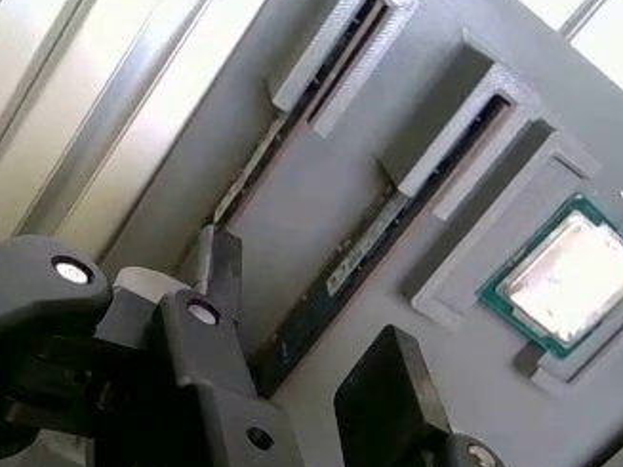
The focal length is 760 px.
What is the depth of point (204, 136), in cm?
19.2
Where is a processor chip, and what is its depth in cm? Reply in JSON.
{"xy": [576, 271], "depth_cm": 20.4}
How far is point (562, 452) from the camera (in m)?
0.251
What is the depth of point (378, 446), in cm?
14.3
